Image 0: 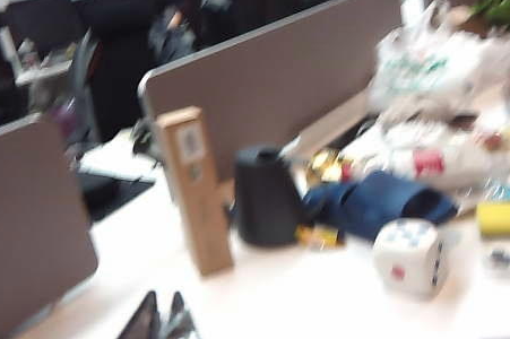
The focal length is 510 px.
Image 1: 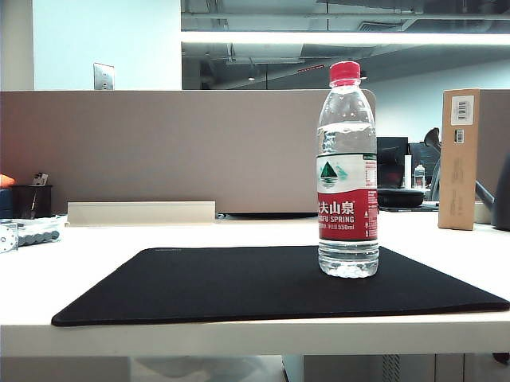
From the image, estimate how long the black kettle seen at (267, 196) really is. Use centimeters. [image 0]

18.5 cm

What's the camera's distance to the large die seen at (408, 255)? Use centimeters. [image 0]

72.3 cm

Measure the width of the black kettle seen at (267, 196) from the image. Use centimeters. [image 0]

12.1 cm

